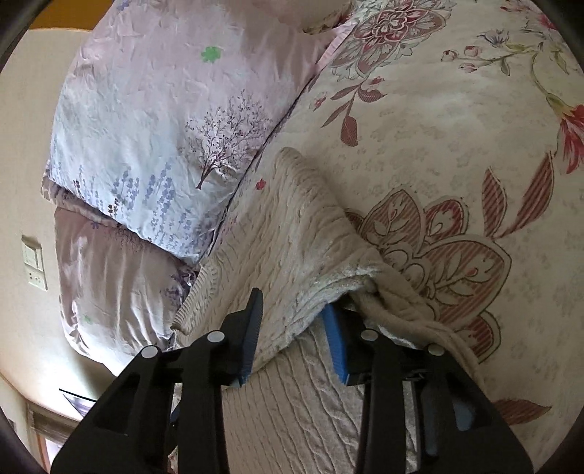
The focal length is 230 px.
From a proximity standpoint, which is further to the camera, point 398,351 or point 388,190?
point 388,190

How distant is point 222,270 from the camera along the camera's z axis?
0.262 metres

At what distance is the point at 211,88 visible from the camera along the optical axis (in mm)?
209

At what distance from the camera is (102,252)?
0.965 ft

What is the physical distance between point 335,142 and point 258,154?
15.4 centimetres

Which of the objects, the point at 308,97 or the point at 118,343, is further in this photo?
the point at 118,343

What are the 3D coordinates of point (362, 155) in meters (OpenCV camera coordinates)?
(0.050, -0.057, 0.144)

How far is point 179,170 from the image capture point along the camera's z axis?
0.845 feet

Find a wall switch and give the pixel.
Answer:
(34,266)

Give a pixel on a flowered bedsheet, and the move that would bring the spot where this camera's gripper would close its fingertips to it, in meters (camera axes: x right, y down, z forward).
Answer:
[456, 146], offset (0.087, -0.085, -0.041)

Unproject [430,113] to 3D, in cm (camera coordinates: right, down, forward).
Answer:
(8.7, -7.7, 10.5)

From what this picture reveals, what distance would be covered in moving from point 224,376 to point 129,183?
1.005ft

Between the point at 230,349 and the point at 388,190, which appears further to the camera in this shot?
the point at 388,190

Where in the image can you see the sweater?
(277, 233)

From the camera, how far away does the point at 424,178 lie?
4.01 inches

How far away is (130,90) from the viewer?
0.180 metres

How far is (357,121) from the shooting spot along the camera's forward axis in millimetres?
158

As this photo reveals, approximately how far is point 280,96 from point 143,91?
176 millimetres

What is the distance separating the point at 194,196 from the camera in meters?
0.287

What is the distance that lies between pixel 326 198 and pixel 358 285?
0.062 meters
